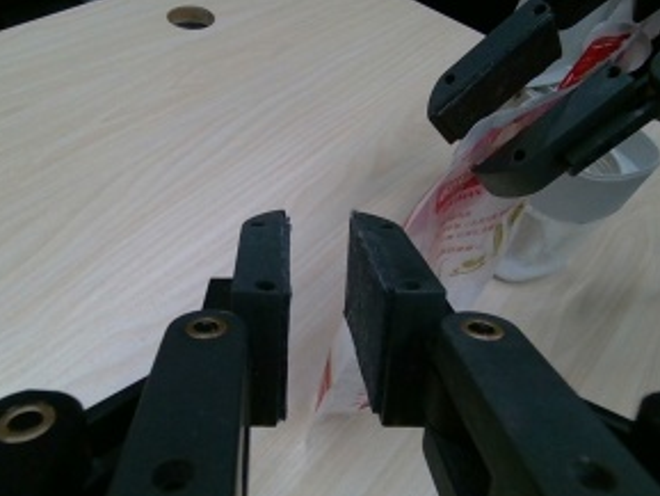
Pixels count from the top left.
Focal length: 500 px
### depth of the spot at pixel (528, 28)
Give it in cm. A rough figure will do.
15 centimeters

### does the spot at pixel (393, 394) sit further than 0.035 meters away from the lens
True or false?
True

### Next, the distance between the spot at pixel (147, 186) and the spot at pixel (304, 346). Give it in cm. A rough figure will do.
17 centimeters

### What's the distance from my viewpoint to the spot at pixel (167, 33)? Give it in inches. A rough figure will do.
19 inches

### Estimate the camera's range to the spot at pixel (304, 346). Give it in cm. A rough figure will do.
30 centimeters

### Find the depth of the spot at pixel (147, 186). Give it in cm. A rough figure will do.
35 centimeters

